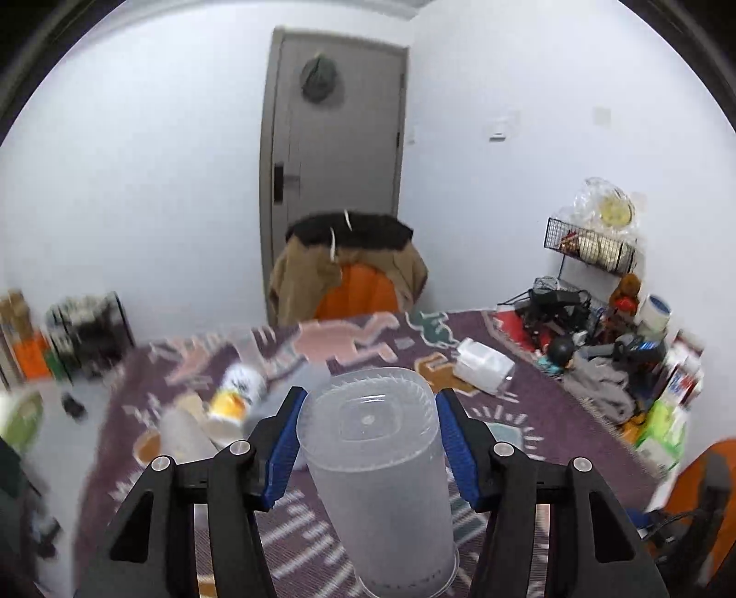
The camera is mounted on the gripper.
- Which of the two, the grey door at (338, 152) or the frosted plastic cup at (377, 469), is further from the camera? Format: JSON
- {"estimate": "grey door"}
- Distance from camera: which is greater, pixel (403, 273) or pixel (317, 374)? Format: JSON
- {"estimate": "pixel (403, 273)"}
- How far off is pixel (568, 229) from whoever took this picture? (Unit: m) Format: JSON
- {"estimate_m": 0.673}
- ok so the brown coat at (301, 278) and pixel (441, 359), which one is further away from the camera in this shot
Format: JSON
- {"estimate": "brown coat at (301, 278)"}
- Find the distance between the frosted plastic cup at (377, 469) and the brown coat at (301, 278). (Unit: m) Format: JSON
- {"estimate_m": 1.014}
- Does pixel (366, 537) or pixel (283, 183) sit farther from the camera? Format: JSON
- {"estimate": "pixel (283, 183)"}
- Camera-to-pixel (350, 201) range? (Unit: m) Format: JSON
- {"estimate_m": 1.674}
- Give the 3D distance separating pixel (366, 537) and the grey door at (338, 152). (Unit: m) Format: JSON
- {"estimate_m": 1.787}
